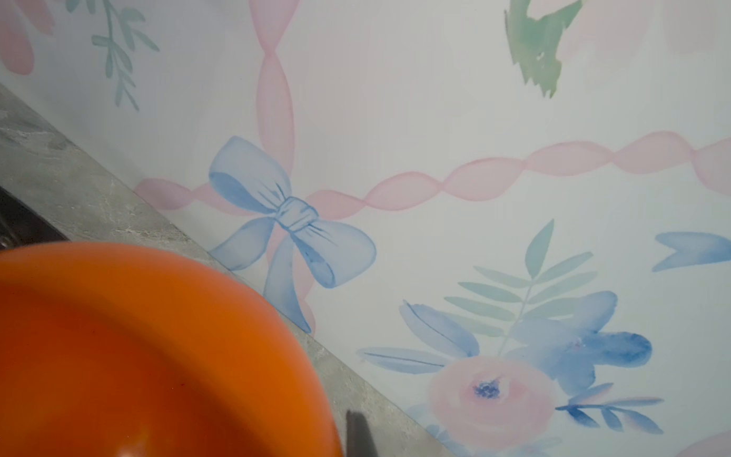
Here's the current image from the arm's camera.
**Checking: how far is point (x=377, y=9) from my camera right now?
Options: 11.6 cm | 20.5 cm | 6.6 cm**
20.5 cm

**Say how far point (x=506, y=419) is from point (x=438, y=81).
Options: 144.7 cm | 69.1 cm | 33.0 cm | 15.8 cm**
33.0 cm

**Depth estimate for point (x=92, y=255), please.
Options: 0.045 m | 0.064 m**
0.064 m

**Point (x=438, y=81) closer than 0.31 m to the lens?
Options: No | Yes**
Yes

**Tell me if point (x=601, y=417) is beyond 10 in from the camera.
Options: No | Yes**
Yes

